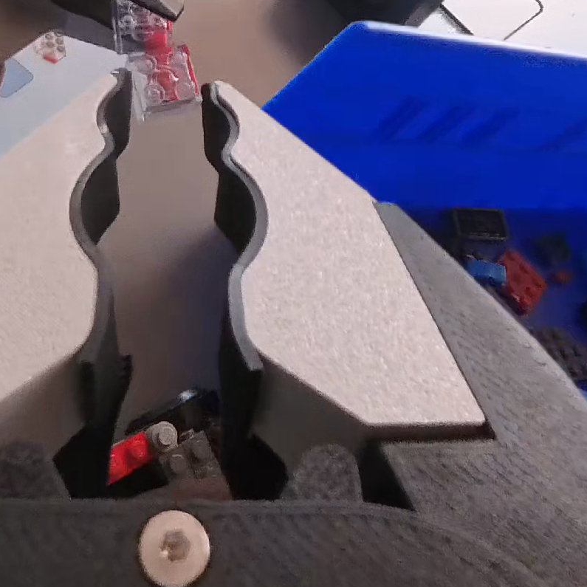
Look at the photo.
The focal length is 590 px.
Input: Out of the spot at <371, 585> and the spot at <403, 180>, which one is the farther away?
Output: spot at <403, 180>
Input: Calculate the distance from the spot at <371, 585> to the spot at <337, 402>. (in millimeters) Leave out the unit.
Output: 19
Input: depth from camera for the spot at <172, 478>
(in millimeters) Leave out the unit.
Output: 182
